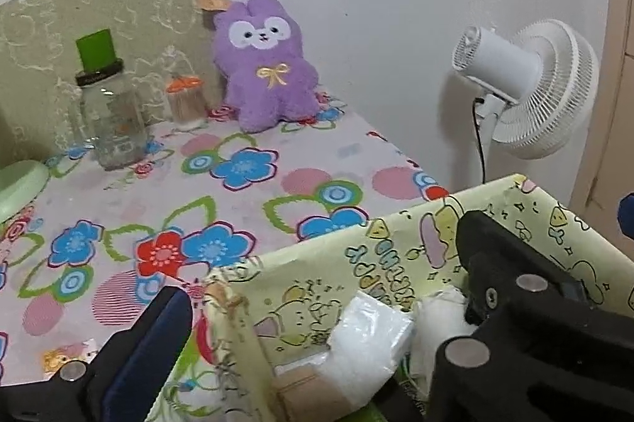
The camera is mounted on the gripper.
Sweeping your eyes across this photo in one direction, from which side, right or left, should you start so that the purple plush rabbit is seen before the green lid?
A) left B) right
B) right
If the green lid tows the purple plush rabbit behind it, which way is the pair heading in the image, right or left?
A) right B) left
B) left
